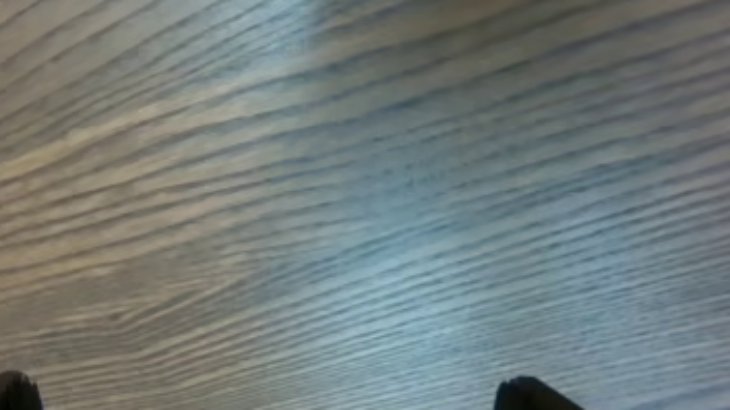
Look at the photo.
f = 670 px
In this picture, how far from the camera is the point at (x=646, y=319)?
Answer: Around 236 millimetres
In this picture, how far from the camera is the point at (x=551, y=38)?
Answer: Around 194 millimetres
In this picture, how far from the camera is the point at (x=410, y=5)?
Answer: Around 192 millimetres
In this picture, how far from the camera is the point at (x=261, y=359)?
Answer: Around 260 millimetres
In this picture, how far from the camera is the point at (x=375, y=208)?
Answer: Around 224 millimetres
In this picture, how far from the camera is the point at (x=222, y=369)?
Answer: Around 265 millimetres
